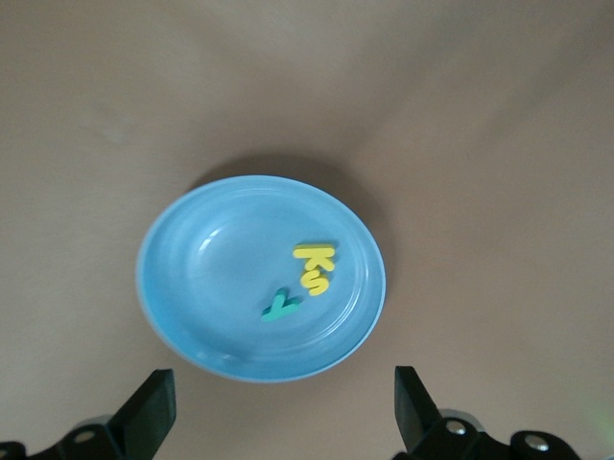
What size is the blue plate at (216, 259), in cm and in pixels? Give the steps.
Actual span ≈ 19.7 cm
Edge pixels: (136, 279), (385, 279)
Apparent span = 385 − 136 = 249 px
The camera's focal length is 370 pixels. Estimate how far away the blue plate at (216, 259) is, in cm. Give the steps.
Depth = focal length × actual span / apparent span = 370 × 19.7 / 249 = 29.3 cm
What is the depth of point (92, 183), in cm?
28.1
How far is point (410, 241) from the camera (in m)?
0.311
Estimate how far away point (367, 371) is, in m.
0.373
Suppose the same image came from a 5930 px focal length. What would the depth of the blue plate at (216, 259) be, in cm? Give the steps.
Depth = focal length × actual span / apparent span = 5930 × 19.7 / 249 = 469.2 cm
